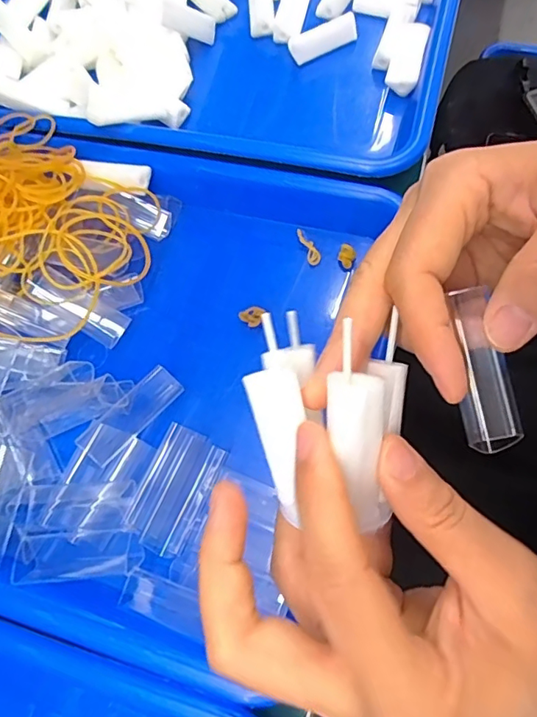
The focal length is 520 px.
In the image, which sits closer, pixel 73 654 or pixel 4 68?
pixel 73 654

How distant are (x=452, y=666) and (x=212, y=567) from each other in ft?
0.238

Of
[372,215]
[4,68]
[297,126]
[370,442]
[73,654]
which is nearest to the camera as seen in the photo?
[370,442]

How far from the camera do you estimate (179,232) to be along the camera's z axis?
0.312m

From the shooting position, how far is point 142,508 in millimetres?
264

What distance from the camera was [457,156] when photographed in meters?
0.169

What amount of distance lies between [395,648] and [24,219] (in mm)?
272

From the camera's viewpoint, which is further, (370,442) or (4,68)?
(4,68)

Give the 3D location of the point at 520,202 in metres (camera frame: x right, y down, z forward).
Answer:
(0.086, -0.053, 0.165)

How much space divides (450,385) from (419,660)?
0.251 feet

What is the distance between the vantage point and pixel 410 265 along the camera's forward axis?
6.35 inches

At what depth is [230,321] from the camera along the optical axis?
0.294 metres

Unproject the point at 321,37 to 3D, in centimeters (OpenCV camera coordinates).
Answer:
(3.6, -21.9, 33.7)

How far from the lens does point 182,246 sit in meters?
0.311

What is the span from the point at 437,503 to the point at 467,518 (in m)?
0.010

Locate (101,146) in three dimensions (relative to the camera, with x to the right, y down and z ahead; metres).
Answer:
(-0.103, -0.132, 0.324)

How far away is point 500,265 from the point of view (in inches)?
7.88

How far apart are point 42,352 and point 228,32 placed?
0.869 feet

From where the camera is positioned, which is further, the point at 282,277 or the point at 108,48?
the point at 108,48

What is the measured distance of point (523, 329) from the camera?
157 millimetres

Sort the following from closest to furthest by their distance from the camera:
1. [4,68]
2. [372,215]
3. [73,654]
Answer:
[73,654] < [372,215] < [4,68]

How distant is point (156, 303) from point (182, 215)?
2.22 inches

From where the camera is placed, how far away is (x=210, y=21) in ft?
1.181
